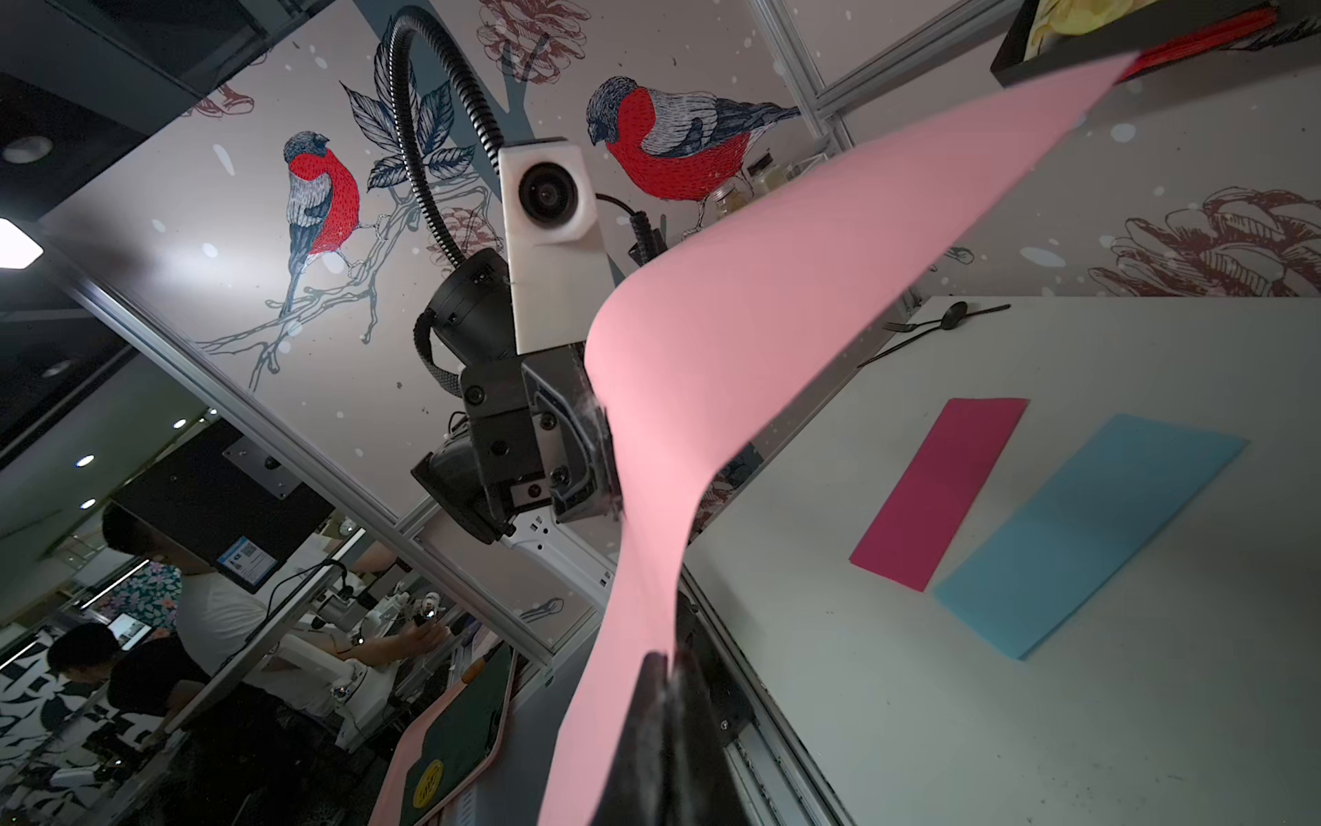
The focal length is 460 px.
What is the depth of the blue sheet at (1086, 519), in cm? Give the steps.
Real span ≈ 29.8 cm
Opposite edges: (973, 630), (1183, 427)
Span in pixels = √((1183 − 973)² + (630 − 427)²) = 292 px
Distance = focal length × real span ÷ span in pixels = 460 × 29.8 ÷ 292 = 46.9 cm
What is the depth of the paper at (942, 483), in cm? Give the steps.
Real span ≈ 9.5 cm
Opposite edges: (909, 465), (973, 501)
Span in pixels = √((973 − 909)² + (501 − 465)²) = 73 px
Distance = focal length × real span ÷ span in pixels = 460 × 9.5 ÷ 73 = 59.9 cm
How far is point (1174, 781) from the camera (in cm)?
33.2
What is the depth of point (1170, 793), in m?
0.33
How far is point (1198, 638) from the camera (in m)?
0.37
